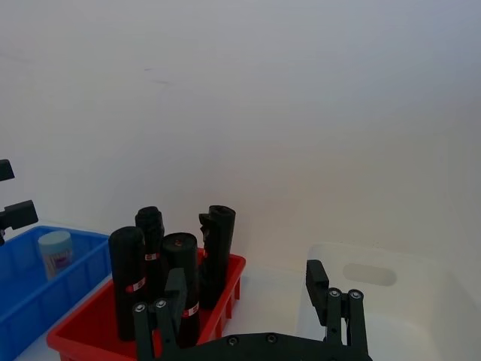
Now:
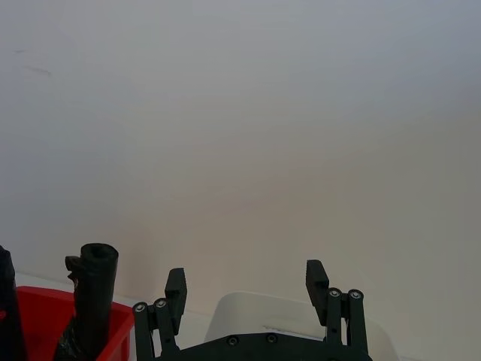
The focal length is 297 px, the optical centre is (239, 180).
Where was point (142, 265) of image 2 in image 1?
[237, 231]
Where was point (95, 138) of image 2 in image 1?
[201, 131]
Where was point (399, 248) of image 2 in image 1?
[458, 206]
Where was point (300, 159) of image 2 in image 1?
[368, 136]
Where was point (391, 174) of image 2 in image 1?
[449, 143]
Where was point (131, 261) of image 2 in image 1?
hidden
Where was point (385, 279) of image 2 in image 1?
[447, 233]
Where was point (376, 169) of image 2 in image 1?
[434, 140]
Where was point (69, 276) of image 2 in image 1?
[201, 228]
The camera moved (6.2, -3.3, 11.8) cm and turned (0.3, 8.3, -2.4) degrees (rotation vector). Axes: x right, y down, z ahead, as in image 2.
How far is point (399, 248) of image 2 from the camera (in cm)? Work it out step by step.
In image 1: (458, 206)
Lens distortion: small
Corrected for the turn = (458, 206) rotated by (-0.3, -8.3, 2.4) degrees = (397, 213)
Shift in y = 213 - 248 = -35 px
Pixels from centre = 213 - 180 = 33 px
Depth = (focal length * move down - pixels from centre * move ahead) / shift = (297 * (-3.3) - 33 * 11.8) / (-35) = (-980.1 - 389.4) / (-35) = -1369.5 / (-35) = 39.1 cm
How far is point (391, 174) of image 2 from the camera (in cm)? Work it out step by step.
In image 1: (449, 143)
Lens distortion: small
Corrected for the turn = (449, 143) rotated by (-0.3, -8.3, 2.4) degrees = (391, 155)
Shift in y = 155 - 174 = -19 px
Pixels from centre = 155 - 180 = -25 px
Depth = (focal length * move down - pixels from centre * move ahead) / shift = (297 * (-3.3) - (-25) * 11.8) / (-19) = (-980.1 - (-295)) / (-19) = -685.1 / (-19) = 36.1 cm
